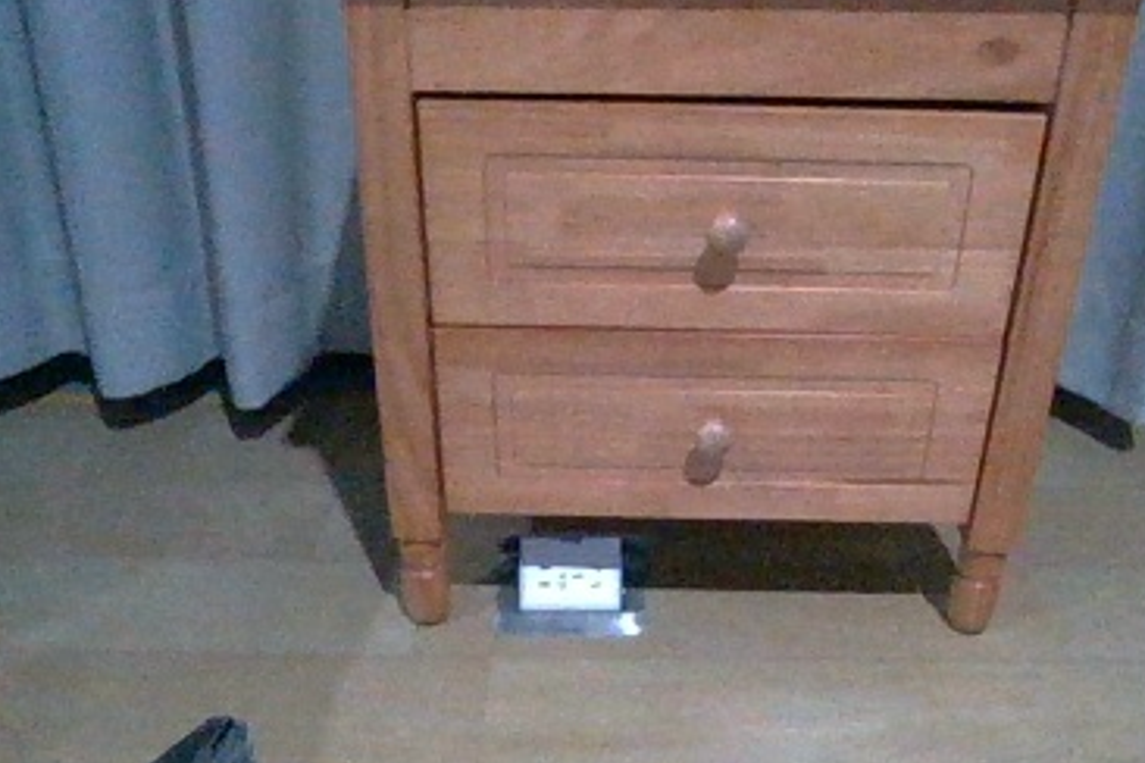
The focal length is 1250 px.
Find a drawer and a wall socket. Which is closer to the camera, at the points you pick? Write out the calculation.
Drawer: pixel (589, 214), depth ≈ 75.0 cm
Wall socket: pixel (567, 573), depth ≈ 93.7 cm
Depths: 75.0 < 93.7
Answer: drawer
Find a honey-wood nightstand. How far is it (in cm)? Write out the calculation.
Position in the image: (736, 157)
Edges: (368, 240), (1085, 253)
Span in pixels = √((1085 − 368)² + (253 − 240)²) = 717 px
Physical span ≈ 43.1 cm
Distance = focal length × physical span / span in pixels = 1250 × 43.1 / 717 = 75.1 cm
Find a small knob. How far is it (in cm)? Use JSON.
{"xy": [714, 439], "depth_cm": 82.2}
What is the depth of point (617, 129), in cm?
72.4
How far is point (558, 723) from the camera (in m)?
0.862
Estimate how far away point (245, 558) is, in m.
1.023
